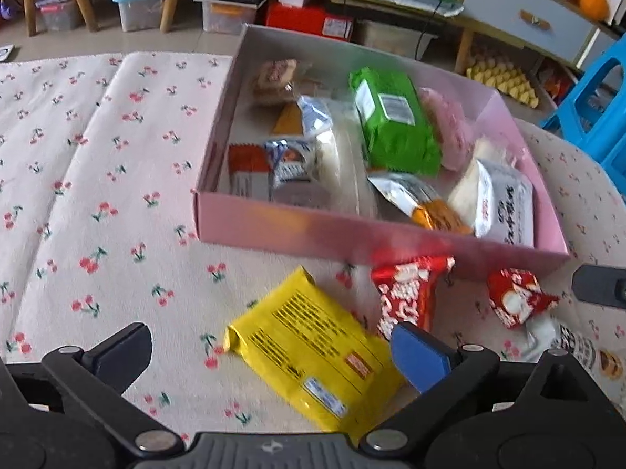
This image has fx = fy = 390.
| width of the yellow packet near (336, 372) (mm) | 52 |
| closer to viewer the yellow packet near (336, 372) vs the pink box | yellow packet |
| the red packet near (517, 296) depth from viewpoint (mm) | 196 |
